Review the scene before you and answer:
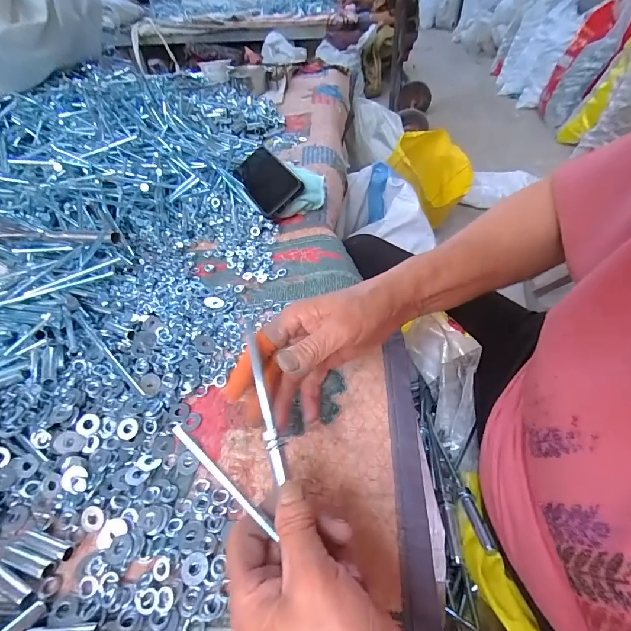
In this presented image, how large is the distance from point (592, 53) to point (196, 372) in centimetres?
248.5

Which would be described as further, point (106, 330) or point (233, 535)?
point (106, 330)

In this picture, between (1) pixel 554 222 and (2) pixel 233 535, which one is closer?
(2) pixel 233 535

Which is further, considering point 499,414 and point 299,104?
point 299,104

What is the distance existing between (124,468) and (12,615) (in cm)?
10.3

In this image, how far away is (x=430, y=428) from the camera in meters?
0.430

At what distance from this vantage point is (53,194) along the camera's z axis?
532 mm

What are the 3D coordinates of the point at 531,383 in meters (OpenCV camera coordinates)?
(0.160, 0.050, 0.273)

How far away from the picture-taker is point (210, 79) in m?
1.103

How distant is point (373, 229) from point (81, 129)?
0.615 m

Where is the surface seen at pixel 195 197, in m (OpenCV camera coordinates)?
(-0.189, -0.186, 0.562)

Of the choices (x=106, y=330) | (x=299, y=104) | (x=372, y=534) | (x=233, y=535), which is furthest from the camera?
(x=299, y=104)

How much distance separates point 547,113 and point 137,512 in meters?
2.619

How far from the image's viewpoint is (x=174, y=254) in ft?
1.673

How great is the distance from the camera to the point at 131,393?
0.339m

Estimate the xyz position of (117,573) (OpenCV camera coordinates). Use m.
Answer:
(-0.138, 0.179, 0.252)

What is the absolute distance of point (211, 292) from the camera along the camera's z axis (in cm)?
45.2

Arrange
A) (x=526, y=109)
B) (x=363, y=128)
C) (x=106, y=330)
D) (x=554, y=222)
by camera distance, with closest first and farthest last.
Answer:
1. (x=554, y=222)
2. (x=106, y=330)
3. (x=363, y=128)
4. (x=526, y=109)

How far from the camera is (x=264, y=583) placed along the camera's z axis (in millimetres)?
196

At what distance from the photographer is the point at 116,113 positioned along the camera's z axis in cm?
62.5

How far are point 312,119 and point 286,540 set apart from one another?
897 mm

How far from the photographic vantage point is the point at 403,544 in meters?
0.278

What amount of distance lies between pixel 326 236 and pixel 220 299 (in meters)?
0.172
